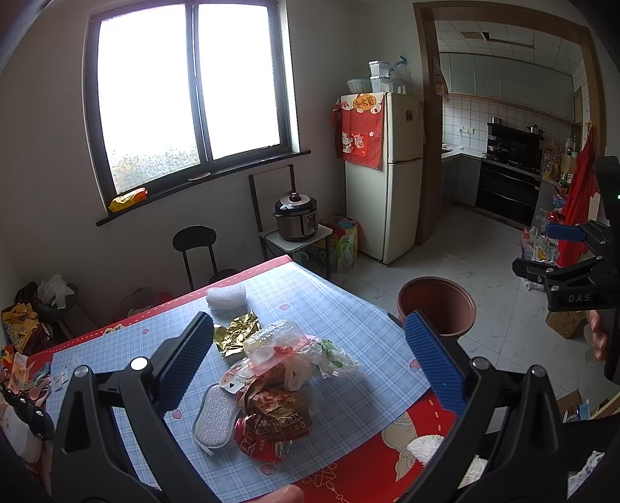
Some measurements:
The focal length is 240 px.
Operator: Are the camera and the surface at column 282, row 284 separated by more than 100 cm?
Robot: no
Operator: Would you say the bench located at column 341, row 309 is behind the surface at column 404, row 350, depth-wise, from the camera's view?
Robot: yes
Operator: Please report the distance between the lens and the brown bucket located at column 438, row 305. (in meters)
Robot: Around 0.736 m.
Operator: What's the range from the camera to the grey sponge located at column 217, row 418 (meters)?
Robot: Roughly 0.351 m.
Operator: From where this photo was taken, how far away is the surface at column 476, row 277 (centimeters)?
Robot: It's about 166.5 cm away.
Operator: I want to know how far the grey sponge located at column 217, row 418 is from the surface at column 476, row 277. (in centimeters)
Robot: It comes to 206.6 cm.
